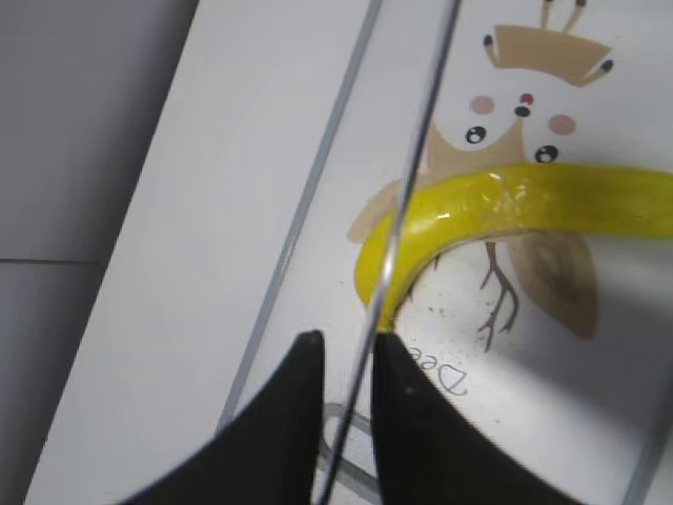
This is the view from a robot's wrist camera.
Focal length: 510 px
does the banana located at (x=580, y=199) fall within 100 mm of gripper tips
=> nope
